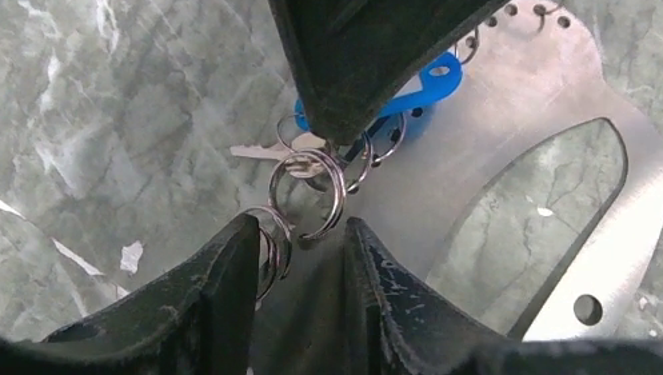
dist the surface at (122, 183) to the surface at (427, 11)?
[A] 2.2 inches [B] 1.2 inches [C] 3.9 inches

[C]

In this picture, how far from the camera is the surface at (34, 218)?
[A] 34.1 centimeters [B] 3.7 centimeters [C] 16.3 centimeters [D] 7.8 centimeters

[C]

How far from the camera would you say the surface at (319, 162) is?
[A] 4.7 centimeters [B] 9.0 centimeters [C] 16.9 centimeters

[C]

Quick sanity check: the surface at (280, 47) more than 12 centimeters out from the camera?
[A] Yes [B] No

[A]

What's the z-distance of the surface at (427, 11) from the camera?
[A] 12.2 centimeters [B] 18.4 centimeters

[A]

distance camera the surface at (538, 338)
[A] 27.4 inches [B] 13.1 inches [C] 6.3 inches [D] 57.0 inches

[C]

